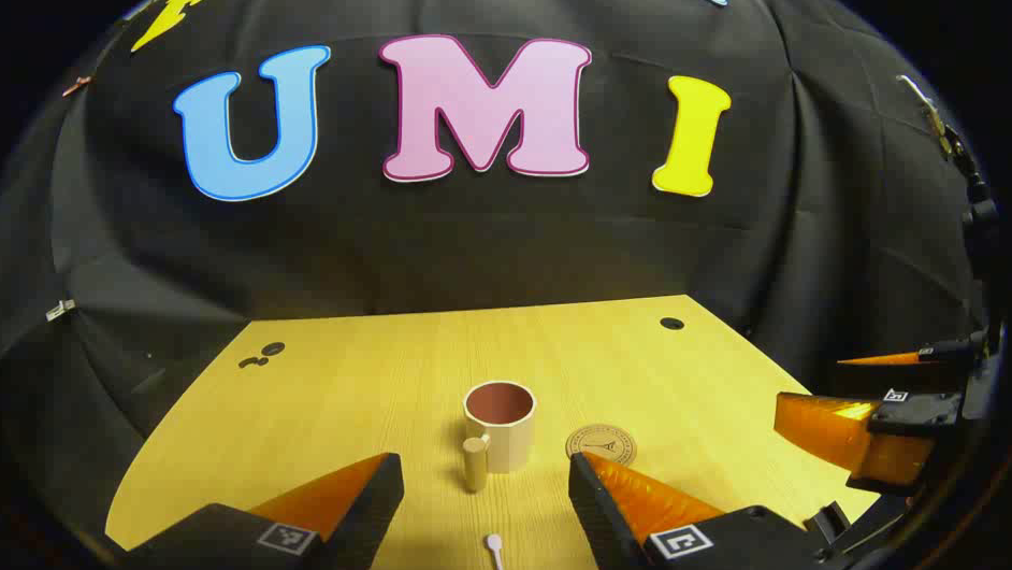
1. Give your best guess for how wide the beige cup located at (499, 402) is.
67 millimetres
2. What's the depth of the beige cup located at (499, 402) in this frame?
386 millimetres
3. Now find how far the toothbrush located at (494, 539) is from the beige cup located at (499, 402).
180 millimetres
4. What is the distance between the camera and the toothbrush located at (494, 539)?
272 millimetres
